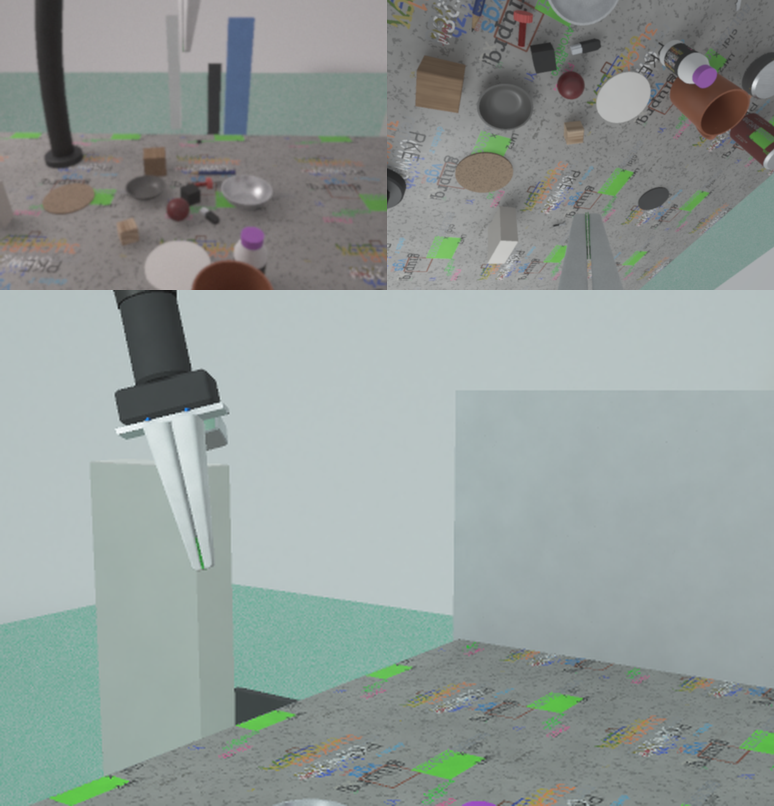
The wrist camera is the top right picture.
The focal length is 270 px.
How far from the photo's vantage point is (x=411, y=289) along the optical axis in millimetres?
673

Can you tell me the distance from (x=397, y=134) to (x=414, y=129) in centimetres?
2.6

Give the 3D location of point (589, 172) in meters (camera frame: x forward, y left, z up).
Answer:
(0.573, -0.018, -0.058)

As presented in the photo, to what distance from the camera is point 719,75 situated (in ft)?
1.437

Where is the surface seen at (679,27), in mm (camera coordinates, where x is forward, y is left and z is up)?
(416, -155, 186)

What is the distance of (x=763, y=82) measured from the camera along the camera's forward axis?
0.490 metres

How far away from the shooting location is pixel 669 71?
18.28 inches

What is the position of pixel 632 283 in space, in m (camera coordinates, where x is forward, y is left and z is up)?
(1.027, -0.198, -0.527)

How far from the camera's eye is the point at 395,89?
36.9 centimetres

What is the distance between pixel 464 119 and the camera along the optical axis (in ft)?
1.386

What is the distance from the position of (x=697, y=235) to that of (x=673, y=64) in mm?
712

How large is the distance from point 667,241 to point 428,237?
2.268 feet

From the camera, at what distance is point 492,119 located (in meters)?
0.421

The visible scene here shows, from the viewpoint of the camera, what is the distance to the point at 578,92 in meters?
0.396

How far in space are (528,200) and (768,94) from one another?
53.0 cm

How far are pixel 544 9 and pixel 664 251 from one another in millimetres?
854

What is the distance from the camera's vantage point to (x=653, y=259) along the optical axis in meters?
0.939
